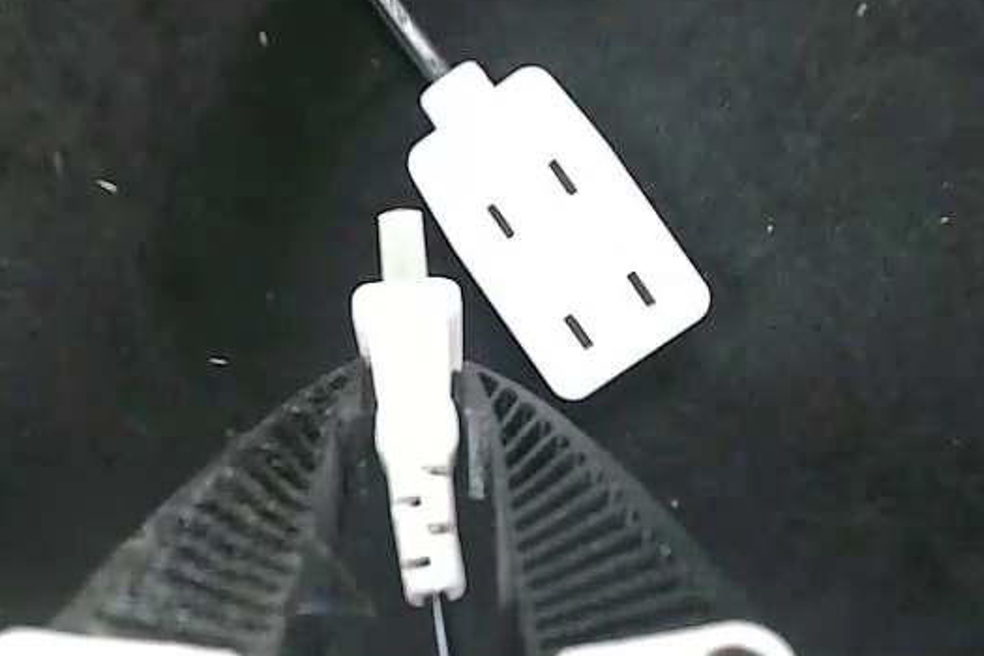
Operator: For a two-finger grasp, how wide is the white outlet?
Robot: 3.2 cm
Operator: Give me the longest visible dimension of the white outlet.
Robot: 5.9 cm
Operator: Work out how far the white outlet at pixel (x=561, y=231) is from the plug at pixel (x=405, y=308).
Robot: 3.2 cm
